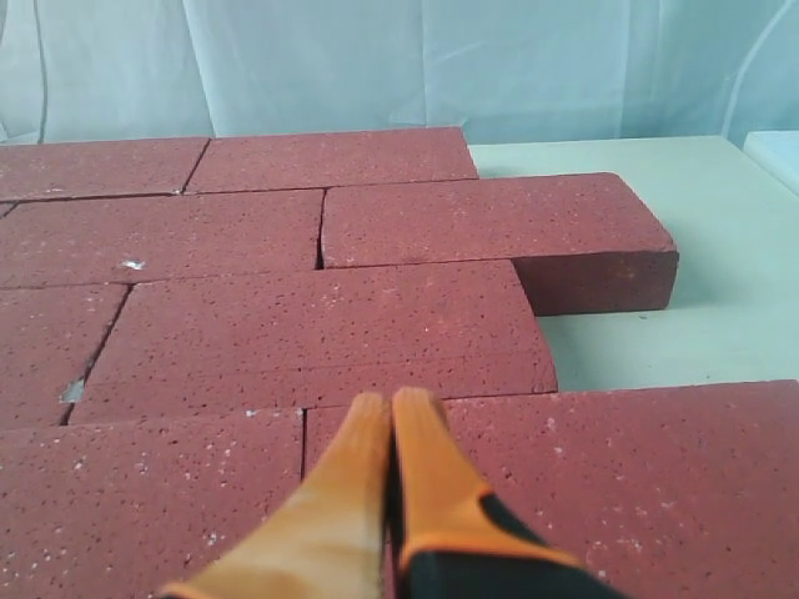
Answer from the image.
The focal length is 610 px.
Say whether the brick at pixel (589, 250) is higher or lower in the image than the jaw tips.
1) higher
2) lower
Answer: 1)
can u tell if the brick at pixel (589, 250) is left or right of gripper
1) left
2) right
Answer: 2)
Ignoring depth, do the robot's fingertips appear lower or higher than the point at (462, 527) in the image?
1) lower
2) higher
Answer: 2)
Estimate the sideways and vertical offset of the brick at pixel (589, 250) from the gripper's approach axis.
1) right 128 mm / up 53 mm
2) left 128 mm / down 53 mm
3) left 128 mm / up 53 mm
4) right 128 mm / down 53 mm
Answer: 4)
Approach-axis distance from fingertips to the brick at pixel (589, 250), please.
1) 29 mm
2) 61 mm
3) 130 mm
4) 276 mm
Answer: 4)
